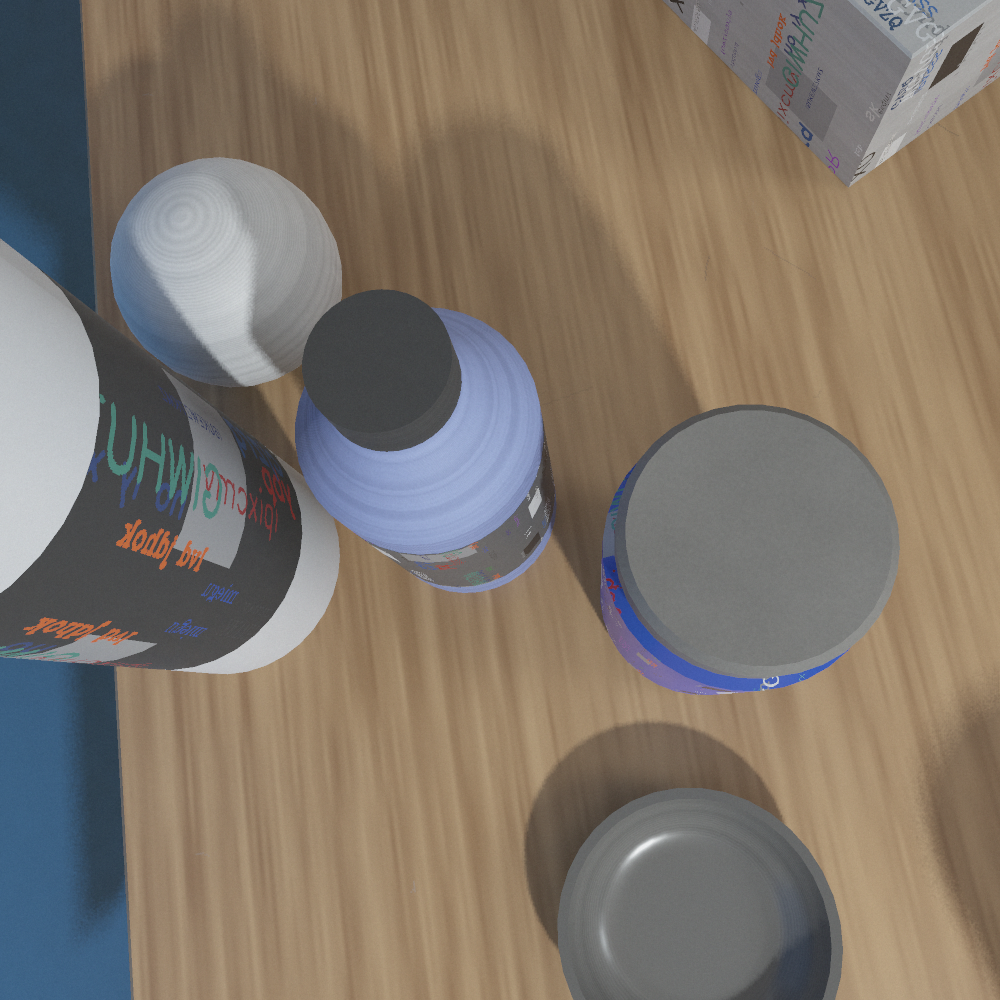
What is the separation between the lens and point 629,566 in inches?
7.05

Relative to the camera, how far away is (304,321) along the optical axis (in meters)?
0.272

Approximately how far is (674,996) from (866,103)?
0.903 feet

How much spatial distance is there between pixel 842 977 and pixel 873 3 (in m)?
0.280

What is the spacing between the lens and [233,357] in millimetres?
268

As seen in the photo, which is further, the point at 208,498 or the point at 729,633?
the point at 208,498

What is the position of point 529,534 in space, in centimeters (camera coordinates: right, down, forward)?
(0.8, 1.0, 25.2)

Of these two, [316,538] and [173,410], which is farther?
[316,538]

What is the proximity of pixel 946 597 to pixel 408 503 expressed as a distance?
0.596 ft

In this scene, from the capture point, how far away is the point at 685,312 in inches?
12.05

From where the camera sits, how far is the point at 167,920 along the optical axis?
278 millimetres

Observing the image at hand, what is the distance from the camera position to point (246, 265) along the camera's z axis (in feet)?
0.835

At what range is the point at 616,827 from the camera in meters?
0.257

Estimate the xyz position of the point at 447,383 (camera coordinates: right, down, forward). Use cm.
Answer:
(-1.0, -2.3, 17.1)

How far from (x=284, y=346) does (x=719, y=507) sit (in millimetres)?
153

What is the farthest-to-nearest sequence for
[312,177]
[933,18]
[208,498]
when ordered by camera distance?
[312,177] → [933,18] → [208,498]

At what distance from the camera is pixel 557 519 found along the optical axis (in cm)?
29.4

